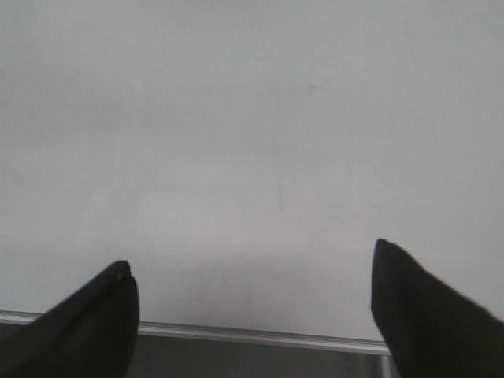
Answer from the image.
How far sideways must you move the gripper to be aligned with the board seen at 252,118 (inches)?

0.1 to the left

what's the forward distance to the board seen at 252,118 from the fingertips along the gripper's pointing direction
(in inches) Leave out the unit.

7.2

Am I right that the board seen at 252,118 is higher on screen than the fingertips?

yes

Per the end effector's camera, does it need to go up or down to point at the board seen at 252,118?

up

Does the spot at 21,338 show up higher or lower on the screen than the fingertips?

lower

